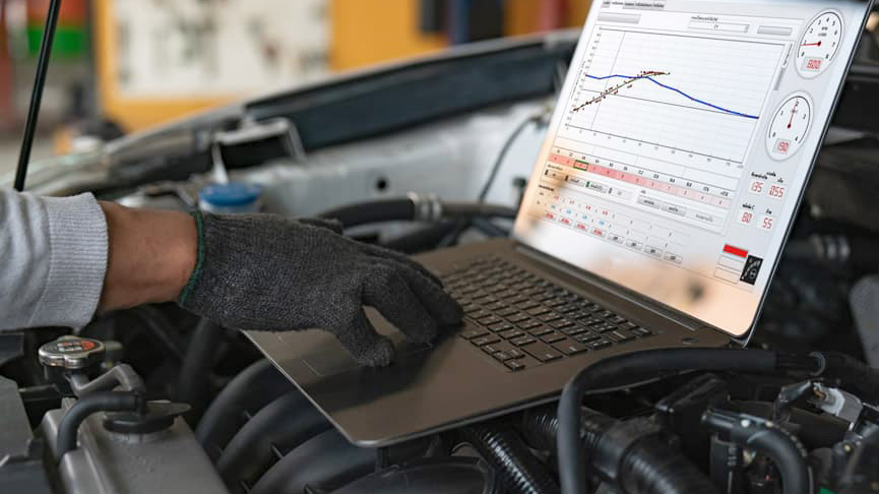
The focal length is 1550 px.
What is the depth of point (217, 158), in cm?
123.6
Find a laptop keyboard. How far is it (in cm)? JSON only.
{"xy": [529, 314], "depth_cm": 97.5}
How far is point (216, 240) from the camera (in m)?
0.893
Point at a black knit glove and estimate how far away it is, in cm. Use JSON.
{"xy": [311, 284], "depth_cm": 89.2}
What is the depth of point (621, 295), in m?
1.003
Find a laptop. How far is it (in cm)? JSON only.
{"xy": [622, 204], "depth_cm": 102.4}
